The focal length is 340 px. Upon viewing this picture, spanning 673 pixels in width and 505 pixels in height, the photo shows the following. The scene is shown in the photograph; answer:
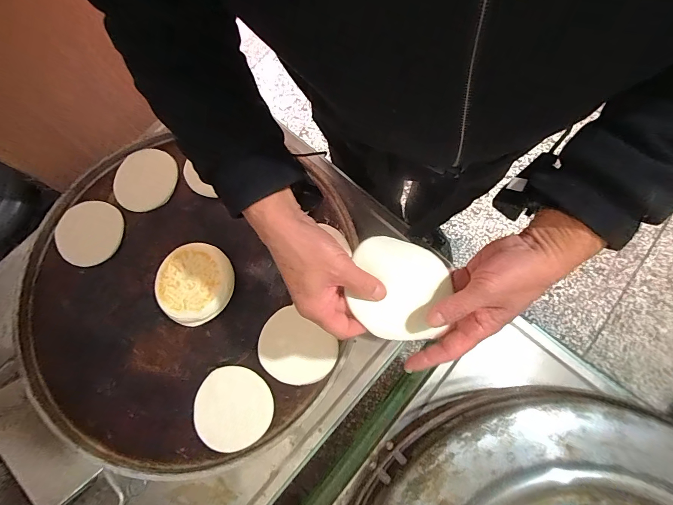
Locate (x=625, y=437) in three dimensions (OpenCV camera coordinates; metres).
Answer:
(0.362, 0.232, 0.430)

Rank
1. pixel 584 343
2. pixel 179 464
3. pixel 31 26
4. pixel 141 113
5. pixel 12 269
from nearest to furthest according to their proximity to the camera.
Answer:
1. pixel 179 464
2. pixel 12 269
3. pixel 31 26
4. pixel 141 113
5. pixel 584 343

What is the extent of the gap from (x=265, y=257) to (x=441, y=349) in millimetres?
336

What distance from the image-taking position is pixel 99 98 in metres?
0.954

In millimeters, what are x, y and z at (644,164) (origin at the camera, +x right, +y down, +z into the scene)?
(240, -69, 268)

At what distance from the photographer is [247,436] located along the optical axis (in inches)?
19.64

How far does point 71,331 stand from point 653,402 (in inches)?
65.91

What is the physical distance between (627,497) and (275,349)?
0.482m

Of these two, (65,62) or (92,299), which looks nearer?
(92,299)

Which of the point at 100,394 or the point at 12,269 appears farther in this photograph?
the point at 12,269

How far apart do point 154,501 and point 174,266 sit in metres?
0.362

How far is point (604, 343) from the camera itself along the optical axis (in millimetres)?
1219

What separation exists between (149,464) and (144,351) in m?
0.159

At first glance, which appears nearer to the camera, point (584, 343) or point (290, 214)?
point (290, 214)

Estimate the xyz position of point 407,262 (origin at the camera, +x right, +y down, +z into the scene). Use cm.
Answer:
(7.7, 1.1, 37.1)

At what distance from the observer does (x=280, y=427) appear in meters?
0.502

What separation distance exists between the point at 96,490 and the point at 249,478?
0.777 feet

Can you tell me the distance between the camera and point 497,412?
0.454 meters

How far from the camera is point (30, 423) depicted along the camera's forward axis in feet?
1.718

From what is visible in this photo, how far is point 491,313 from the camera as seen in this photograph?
0.317 metres

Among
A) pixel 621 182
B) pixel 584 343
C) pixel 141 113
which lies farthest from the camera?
pixel 584 343

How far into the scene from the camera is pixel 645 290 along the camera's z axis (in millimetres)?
1281

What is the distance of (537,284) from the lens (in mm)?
305
